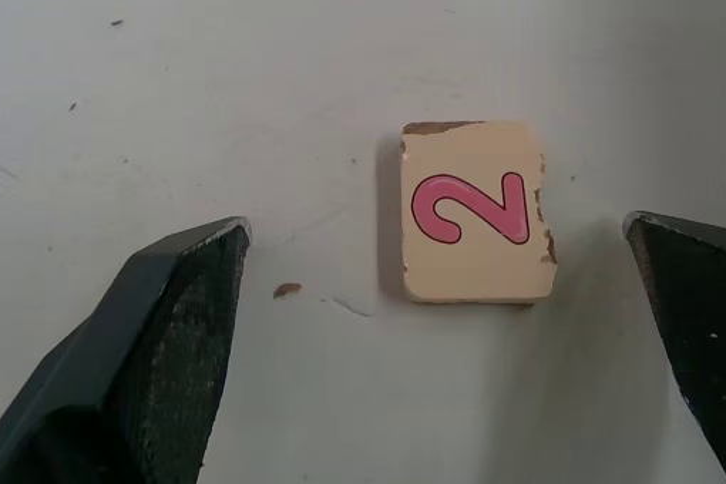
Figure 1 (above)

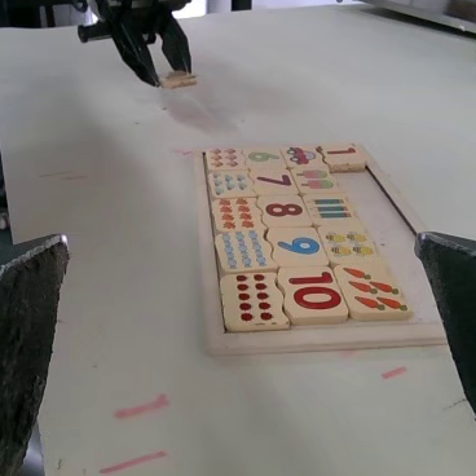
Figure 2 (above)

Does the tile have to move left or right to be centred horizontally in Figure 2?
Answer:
Left.
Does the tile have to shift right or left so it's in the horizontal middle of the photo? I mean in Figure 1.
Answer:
Left.
